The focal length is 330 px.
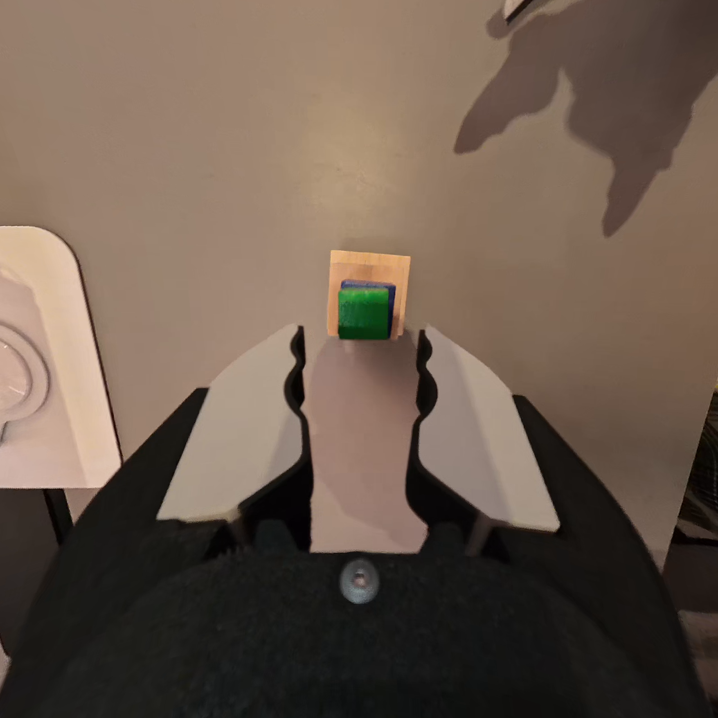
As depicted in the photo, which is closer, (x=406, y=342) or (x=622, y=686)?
(x=622, y=686)

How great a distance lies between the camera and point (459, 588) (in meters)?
0.049

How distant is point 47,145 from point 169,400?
20.4 cm

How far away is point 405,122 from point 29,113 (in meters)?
0.263

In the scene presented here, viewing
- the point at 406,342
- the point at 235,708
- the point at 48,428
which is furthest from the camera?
the point at 48,428

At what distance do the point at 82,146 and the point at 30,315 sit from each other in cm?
13.8

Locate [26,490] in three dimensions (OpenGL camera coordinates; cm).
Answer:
(-31.2, -12.3, -31.9)

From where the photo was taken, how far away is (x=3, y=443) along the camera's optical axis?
30.1cm

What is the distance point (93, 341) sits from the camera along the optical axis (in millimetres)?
274

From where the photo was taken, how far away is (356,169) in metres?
0.236

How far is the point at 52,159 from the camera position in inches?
9.44

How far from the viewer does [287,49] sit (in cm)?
21.7

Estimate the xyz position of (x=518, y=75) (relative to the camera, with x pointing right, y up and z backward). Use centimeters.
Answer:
(10.8, 19.2, -21.7)

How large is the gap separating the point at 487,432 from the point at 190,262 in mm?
258

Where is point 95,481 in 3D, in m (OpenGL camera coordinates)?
(-0.241, -0.112, -0.309)

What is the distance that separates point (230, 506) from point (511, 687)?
0.050 metres

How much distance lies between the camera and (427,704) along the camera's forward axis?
0.129 ft

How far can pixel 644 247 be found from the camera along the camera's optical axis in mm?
245

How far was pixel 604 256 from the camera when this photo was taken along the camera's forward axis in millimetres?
248

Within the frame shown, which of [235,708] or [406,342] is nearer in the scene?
[235,708]

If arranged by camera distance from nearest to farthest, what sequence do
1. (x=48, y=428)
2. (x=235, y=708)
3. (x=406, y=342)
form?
(x=235, y=708) → (x=406, y=342) → (x=48, y=428)

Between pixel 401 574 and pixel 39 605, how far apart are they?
0.178 feet

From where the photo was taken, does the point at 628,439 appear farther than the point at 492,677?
Yes
